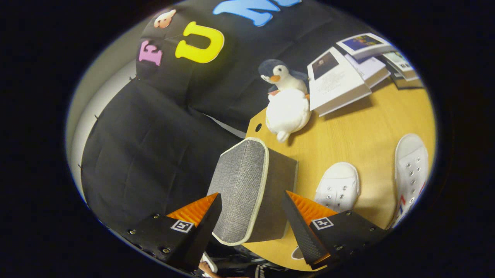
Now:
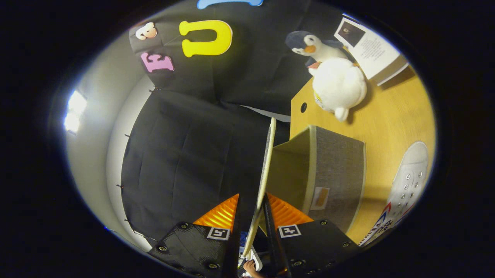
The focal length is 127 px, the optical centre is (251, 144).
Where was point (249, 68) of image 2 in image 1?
[223, 83]
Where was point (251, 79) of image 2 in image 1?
[221, 92]
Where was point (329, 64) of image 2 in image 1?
[285, 94]
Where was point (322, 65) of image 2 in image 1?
[279, 93]
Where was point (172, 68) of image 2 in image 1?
[158, 64]
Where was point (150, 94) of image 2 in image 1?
[128, 82]
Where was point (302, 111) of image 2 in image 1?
[256, 130]
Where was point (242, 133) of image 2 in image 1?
[198, 140]
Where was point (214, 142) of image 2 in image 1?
[171, 144]
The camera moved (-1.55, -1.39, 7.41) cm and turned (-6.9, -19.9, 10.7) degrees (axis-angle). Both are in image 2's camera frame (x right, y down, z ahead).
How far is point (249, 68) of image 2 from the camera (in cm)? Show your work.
In image 1: (223, 83)
Lens distortion: too large to triangulate
Depth ≈ 61.5 cm
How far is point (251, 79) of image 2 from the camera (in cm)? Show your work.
In image 1: (221, 92)
Lens distortion: too large to triangulate
Depth ≈ 70.5 cm
